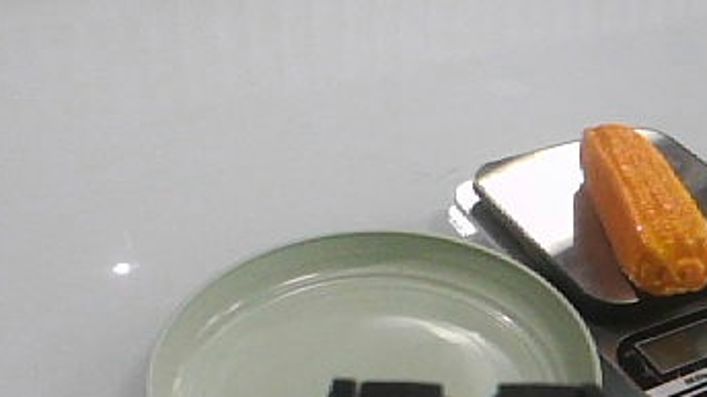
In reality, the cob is 4.5 centimeters wide.
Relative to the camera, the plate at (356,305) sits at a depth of 51.2 centimeters.
